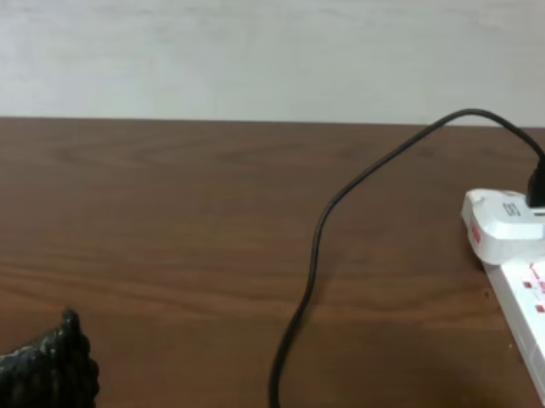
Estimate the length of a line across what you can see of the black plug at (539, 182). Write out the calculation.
Real size ~ 3.3 cm
Edge pixels: (539, 162), (539, 206)
Apparent size = 206 - 162 = 44 px
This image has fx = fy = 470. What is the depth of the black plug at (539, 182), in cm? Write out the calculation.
Distance = focal length * real size / apparent size = 470 * 3.3 / 44 = 35.2 cm
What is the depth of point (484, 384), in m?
0.275
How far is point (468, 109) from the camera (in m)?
0.603
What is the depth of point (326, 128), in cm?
60.0
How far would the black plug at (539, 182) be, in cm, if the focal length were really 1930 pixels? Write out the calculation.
Distance = focal length * real size / apparent size = 1930 * 3.3 / 44 = 144.8 cm
